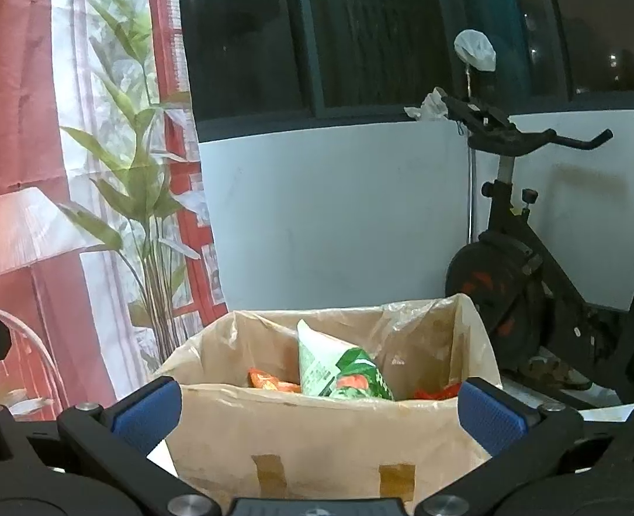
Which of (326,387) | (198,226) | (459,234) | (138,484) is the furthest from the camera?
(459,234)

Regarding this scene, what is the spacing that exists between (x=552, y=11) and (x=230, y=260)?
1501 millimetres

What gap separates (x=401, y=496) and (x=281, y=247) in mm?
1112

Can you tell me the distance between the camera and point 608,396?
46.75 inches

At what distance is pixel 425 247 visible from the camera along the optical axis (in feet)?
5.465

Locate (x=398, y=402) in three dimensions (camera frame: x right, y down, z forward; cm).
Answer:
(5.8, 10.2, 29.4)

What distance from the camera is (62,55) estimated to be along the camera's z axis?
2.015 feet

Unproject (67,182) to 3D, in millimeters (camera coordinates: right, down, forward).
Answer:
(-423, -131, 646)

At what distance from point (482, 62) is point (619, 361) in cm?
124.5

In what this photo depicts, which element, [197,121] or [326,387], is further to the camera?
[197,121]

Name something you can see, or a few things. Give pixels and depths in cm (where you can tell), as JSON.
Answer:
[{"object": "green packet", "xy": [340, 367]}, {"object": "box", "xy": [323, 449], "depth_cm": 31.9}, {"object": "exercise bike", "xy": [574, 297], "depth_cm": 108.5}, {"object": "orange packet", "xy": [270, 380]}, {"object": "red packet", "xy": [434, 392]}]

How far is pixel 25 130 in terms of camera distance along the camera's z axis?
559mm

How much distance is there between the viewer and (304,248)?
1.427 m

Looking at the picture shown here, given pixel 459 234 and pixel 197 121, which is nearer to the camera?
pixel 197 121

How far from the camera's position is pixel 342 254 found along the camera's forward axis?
1499 millimetres

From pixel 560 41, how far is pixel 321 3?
93.5 cm

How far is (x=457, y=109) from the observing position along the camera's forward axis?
1310 millimetres

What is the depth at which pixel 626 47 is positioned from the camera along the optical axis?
40.99 inches
